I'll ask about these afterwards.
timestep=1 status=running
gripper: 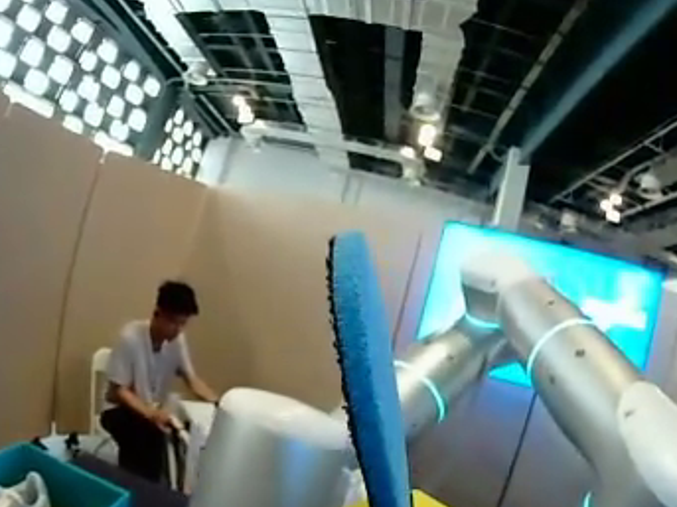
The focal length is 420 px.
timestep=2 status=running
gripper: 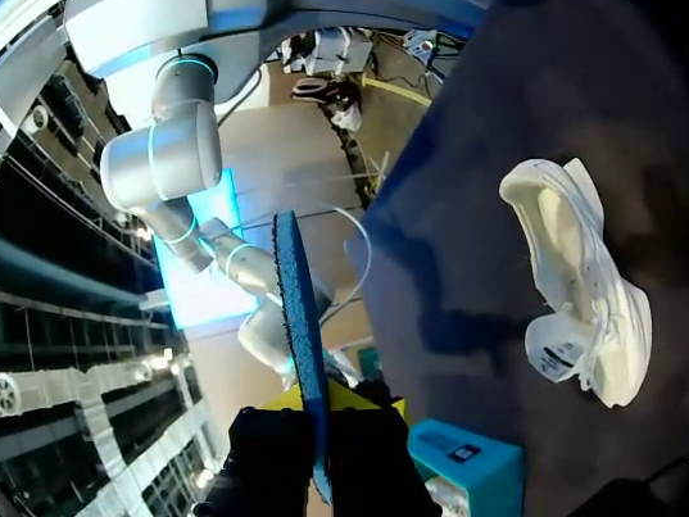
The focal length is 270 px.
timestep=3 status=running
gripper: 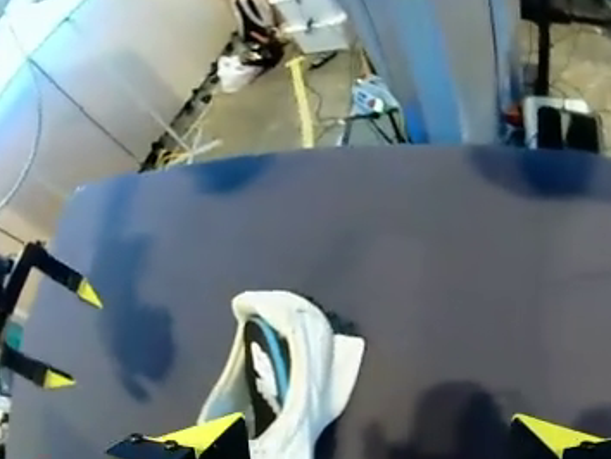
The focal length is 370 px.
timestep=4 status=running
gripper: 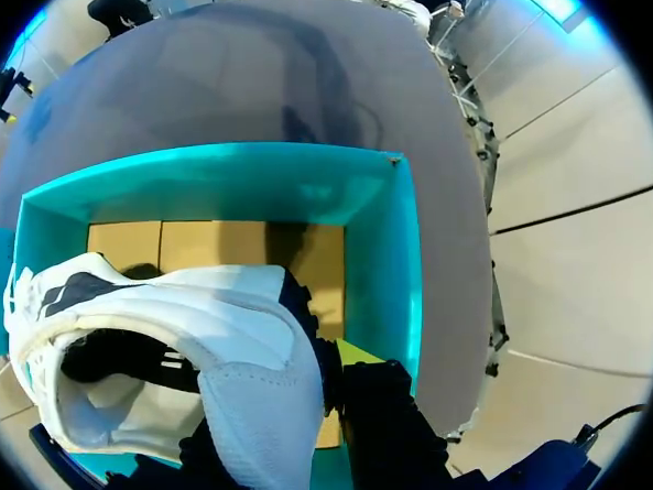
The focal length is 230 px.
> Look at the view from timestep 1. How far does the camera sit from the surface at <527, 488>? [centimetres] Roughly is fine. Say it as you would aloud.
One hundred seventy-nine centimetres
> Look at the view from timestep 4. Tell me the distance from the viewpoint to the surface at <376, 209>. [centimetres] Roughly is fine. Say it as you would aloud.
Sixteen centimetres
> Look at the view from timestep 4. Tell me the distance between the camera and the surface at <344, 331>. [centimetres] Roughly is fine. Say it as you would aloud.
Twenty-four centimetres
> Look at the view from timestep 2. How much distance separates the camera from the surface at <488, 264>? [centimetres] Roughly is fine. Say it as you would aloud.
Forty-one centimetres
